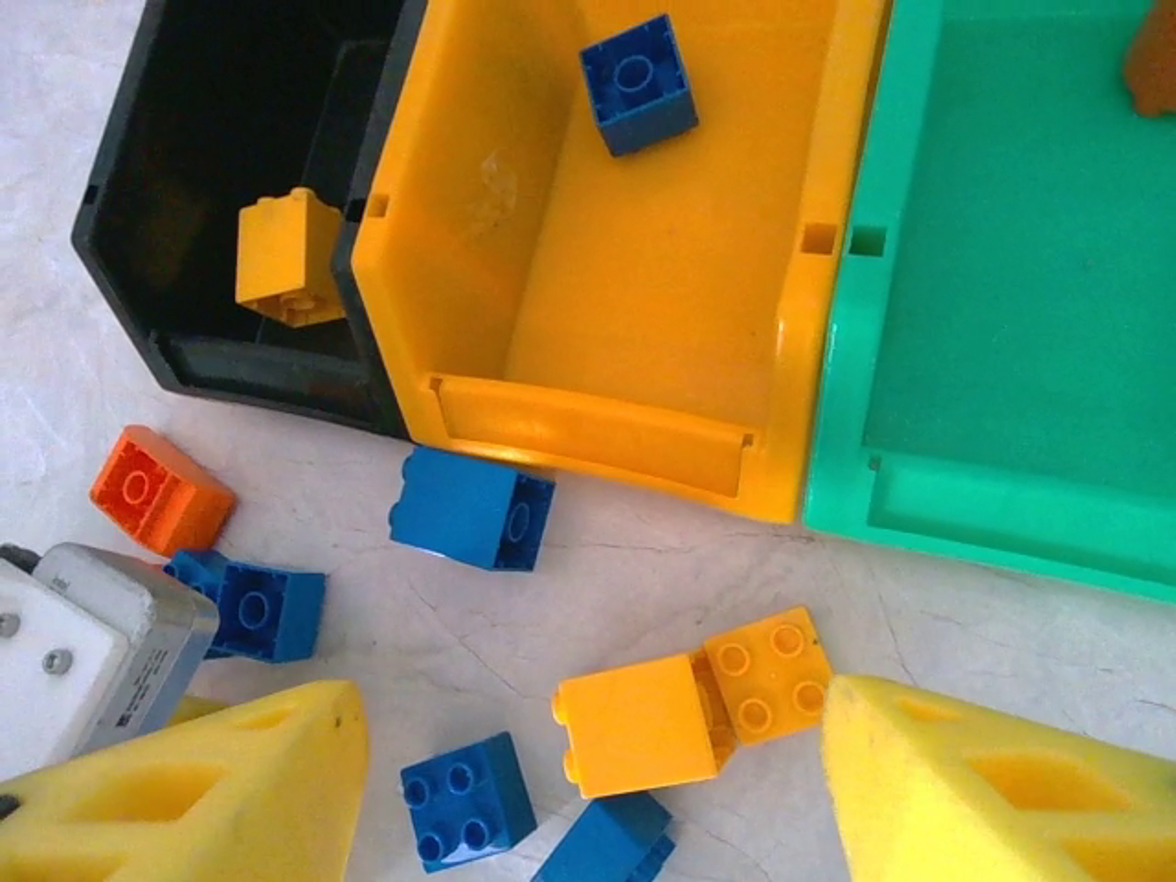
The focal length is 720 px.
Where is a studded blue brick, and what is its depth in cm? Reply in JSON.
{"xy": [271, 607], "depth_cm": 25.3}
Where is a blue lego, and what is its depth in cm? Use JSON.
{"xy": [474, 513], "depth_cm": 22.1}
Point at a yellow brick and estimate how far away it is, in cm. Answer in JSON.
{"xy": [287, 234], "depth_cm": 26.4}
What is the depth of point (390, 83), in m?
0.200
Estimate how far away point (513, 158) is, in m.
0.233
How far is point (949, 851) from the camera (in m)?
0.063
